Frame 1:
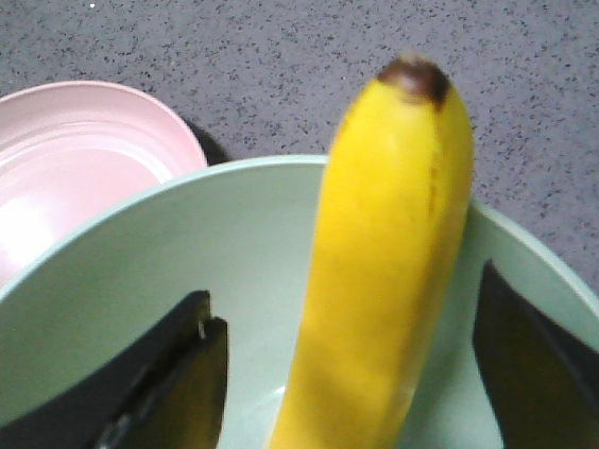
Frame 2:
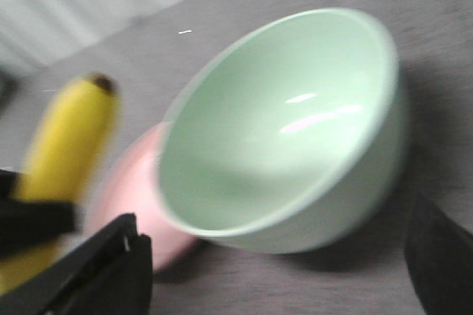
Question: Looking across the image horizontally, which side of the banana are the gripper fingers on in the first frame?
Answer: left

